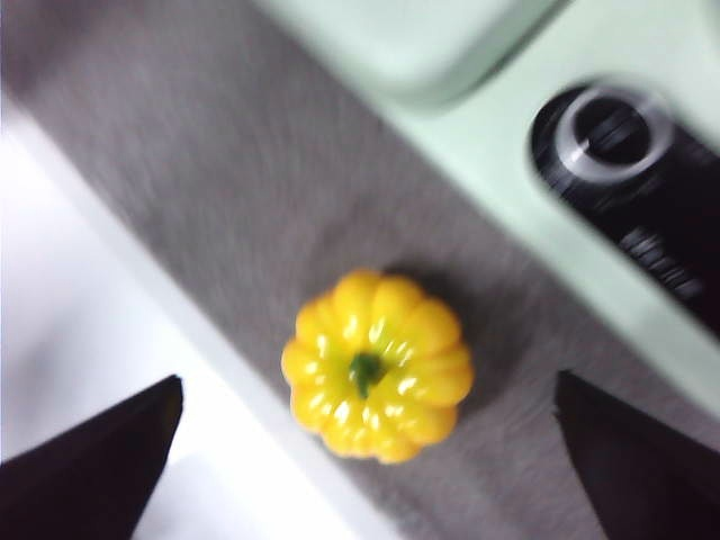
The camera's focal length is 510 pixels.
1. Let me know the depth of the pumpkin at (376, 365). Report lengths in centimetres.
Around 20.9 cm.
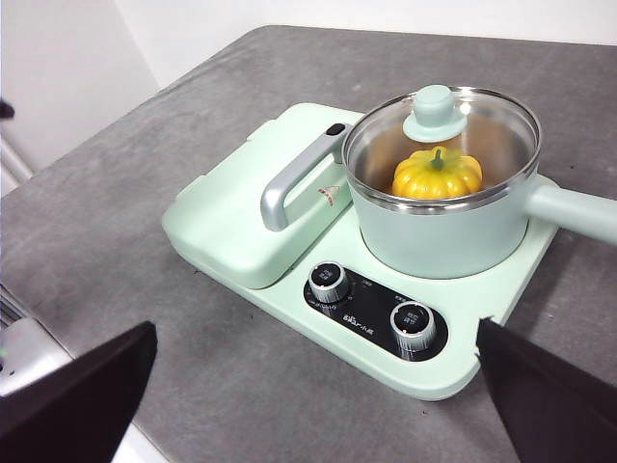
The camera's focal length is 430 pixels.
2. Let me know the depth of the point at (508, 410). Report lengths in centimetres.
Around 10.6 cm.
